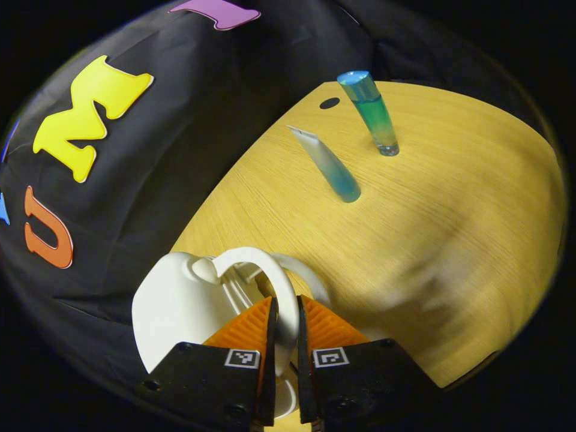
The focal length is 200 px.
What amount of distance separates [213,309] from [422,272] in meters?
0.196

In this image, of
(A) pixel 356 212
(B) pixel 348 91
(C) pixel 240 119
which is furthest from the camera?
(C) pixel 240 119

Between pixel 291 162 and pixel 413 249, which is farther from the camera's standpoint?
pixel 291 162

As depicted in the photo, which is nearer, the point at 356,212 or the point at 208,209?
the point at 356,212

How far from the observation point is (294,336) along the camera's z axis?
0.338 ft

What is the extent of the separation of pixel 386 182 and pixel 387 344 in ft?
0.678

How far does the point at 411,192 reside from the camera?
0.187 metres

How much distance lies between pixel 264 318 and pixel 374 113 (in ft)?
0.776

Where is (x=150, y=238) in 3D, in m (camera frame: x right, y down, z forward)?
(-0.397, 0.073, 0.445)

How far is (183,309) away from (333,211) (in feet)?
0.696

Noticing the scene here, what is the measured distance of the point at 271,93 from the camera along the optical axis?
1.328 ft

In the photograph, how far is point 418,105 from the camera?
0.222 metres

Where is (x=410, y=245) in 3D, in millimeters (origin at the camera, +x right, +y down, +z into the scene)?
(126, 34, 165)

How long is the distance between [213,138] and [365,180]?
37.0cm

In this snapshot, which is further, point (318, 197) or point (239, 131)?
point (239, 131)

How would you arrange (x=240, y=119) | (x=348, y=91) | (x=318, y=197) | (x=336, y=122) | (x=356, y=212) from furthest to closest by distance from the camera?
(x=240, y=119) → (x=336, y=122) → (x=318, y=197) → (x=356, y=212) → (x=348, y=91)

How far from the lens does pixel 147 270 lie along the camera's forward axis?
1.583 ft

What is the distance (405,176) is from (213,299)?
0.258m

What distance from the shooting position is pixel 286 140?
1.308 ft

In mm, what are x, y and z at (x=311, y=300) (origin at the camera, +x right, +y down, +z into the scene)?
(17, 71, 127)

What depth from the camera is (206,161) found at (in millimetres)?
433

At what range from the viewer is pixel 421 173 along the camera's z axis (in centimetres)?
18.7

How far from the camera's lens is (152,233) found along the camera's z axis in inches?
17.40
